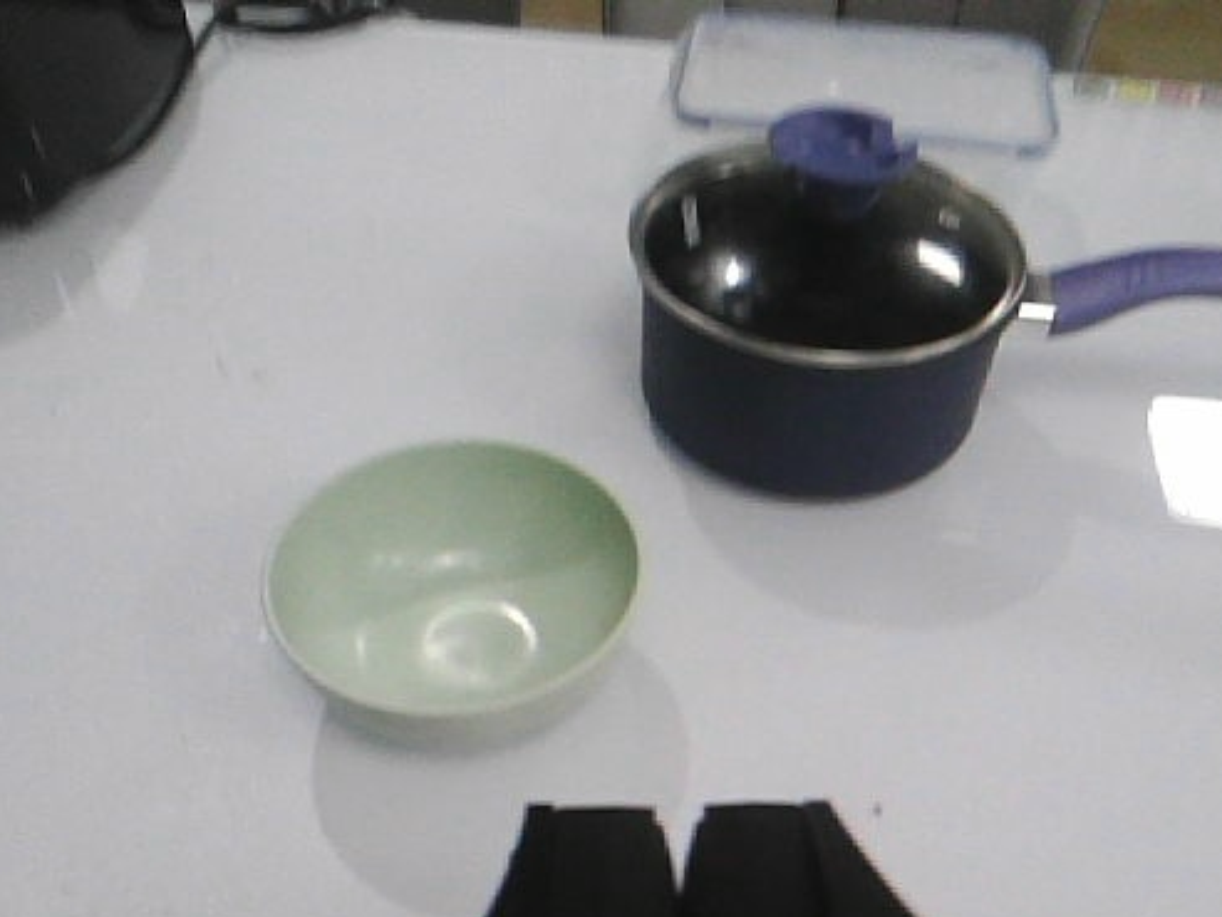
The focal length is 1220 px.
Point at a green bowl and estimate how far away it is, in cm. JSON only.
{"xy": [452, 588], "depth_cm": 50.4}
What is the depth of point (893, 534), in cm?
53.4
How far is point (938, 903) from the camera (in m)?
0.417
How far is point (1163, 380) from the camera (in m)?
0.614
